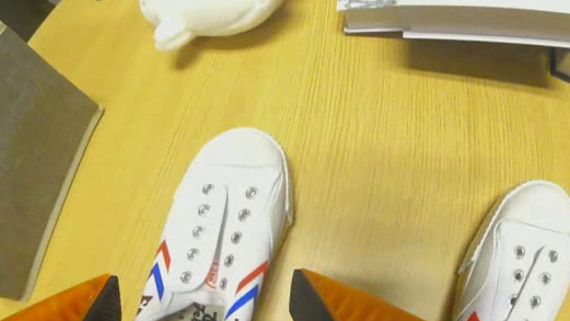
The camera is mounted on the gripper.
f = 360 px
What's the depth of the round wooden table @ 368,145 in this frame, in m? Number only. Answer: 0.287
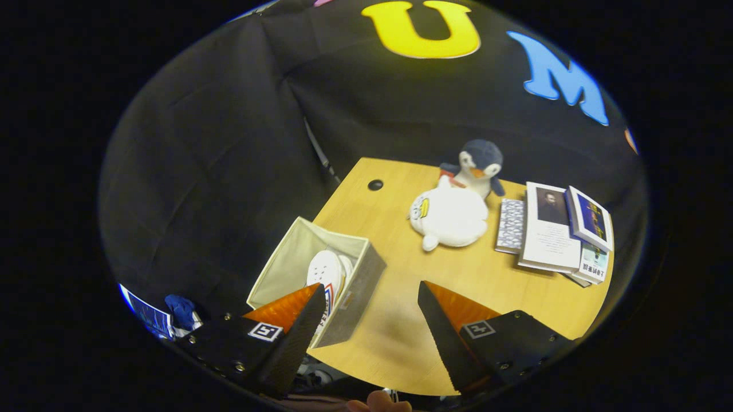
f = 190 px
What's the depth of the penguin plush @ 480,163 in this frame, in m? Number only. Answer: 0.351
